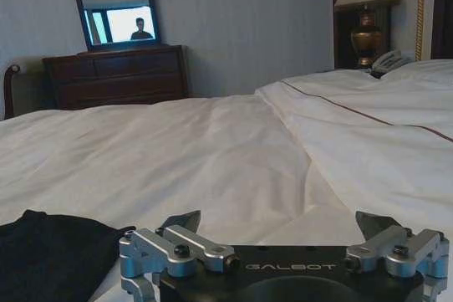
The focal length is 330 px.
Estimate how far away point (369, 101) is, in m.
0.693
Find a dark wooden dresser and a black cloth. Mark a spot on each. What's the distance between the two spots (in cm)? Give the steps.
Dark wooden dresser: pixel (149, 74), depth ≈ 287.0 cm
Black cloth: pixel (56, 257), depth ≈ 40.1 cm
Gap in the image plane ≈ 104.9 cm
Depth gap = 287.0 - 40.1 = 246.9 cm
Straight-line distance = sqrt(gap in the image plane^2 + depth gap^2) = sqrt(104.9^2 + 246.9^2) = 268.3 cm
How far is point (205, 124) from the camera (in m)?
1.022
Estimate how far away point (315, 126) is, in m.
0.699
